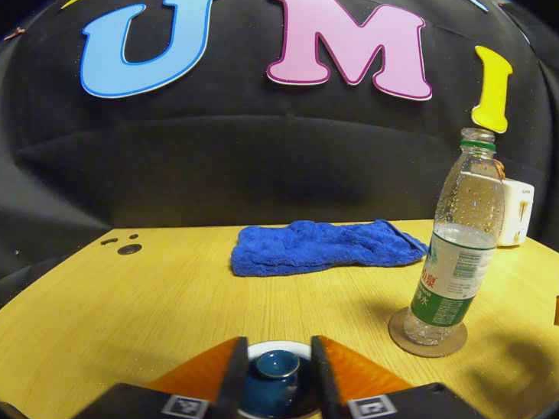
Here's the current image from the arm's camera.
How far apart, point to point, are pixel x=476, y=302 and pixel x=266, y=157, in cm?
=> 46.5 centimeters
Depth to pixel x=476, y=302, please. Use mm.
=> 233 millimeters
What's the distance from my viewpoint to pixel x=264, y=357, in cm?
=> 11.3 centimeters
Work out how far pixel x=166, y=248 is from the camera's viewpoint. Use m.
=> 0.463 meters
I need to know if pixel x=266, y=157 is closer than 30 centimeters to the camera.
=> No
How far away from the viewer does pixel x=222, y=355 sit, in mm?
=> 104 millimeters
